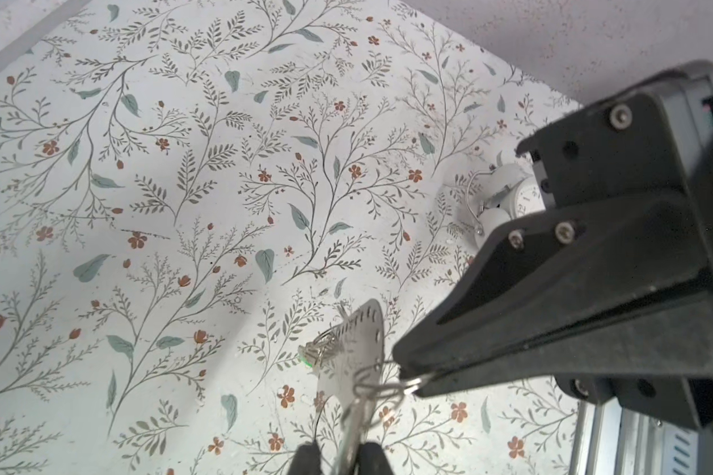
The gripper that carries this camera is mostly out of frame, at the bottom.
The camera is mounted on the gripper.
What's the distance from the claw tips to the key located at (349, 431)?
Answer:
around 1.1 centimeters
